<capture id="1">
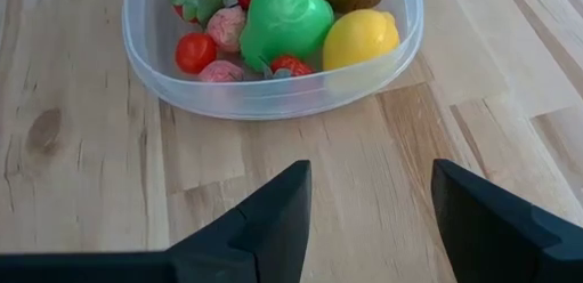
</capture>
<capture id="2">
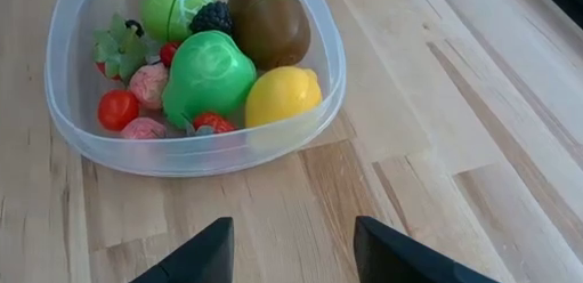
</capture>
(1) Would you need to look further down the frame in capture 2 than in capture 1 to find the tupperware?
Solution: yes
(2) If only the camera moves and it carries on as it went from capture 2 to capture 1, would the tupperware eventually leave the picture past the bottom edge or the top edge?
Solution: the top edge
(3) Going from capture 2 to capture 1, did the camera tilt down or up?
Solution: down
